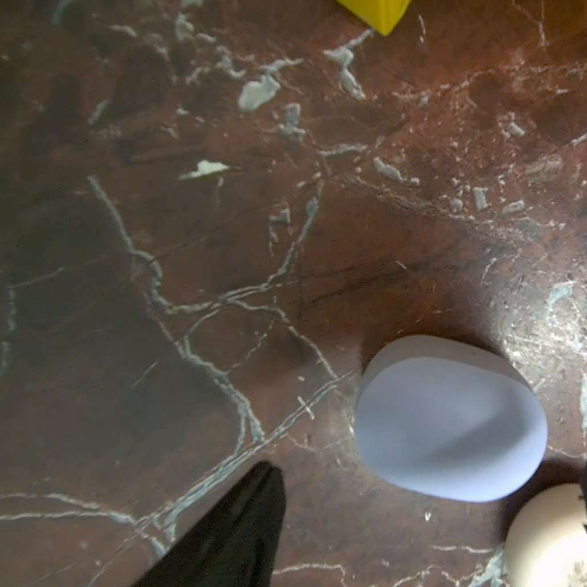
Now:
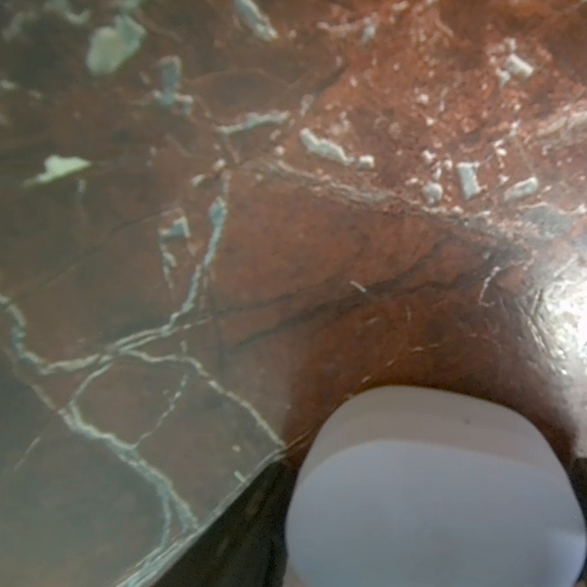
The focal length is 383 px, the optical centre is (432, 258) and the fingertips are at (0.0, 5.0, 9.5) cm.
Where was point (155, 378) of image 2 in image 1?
[250, 322]
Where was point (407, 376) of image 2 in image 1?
[428, 330]
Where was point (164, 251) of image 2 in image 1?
[271, 230]
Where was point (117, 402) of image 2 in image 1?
[219, 338]
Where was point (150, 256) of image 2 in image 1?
[261, 233]
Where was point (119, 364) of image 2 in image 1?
[226, 310]
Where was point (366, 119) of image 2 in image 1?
[417, 154]
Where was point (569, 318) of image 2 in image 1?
[540, 297]
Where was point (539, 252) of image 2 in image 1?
[522, 250]
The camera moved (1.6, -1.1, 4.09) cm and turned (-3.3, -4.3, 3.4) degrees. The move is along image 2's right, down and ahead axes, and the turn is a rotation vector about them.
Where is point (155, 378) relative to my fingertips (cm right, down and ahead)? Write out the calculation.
Match in image 1: (250, 322)
Lens distortion: small
Without the rotation = (250, 322) rotated by (3.3, 4.3, -3.4) degrees = (289, 307)
Disparity in x = 289 - 155 = 134 px
Pixels from centre = 289 - 432 = -143 px
Depth = (focal length × move right - pixels from centre × move ahead) / disparity = (383 × 1.6 - (-143) × 4.09) / 134 = (612.8 - (-584.87)) / 134 = 1197.67 / 134 = 8.9 cm
Right of the camera ≈ -6.5 cm
Down from the camera ≈ 2.6 cm
From the fingertips = (right, down, depth) - fingertips = (-6.5, 2.6, 8.9) - (0.0, 5.0, 9.5) = (-6.5, -2.4, -0.6) cm
If I closed now, would that point be between the fingertips? no
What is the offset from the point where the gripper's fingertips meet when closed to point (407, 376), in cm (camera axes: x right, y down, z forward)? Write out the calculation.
Match in image 1: (428, 330)
Lens distortion: small
Without the rotation = (428, 330) rotated by (3.3, 4.3, -3.4) degrees = (460, 307)
Disparity in y = 307 - 376 = -69 px
Pixels from centre = 307 - 258 = 49 px
Depth = (focal length × move down - pixels from centre × move ahead) / disparity = (383 × (-1.1) - 49 × 4.09) / (-69) = (-421.3 - 200.41) / (-69) = -621.71 / (-69) = 9.0 cm
Right of the camera ≈ -0.6 cm
Down from the camera ≈ 2.6 cm
From the fingertips = (right, down, depth) - fingertips = (-0.6, 2.6, 9.0) - (0.0, 5.0, 9.5) = (-0.6, -2.4, -0.5) cm
If I closed now, would that point be between the fingertips? no
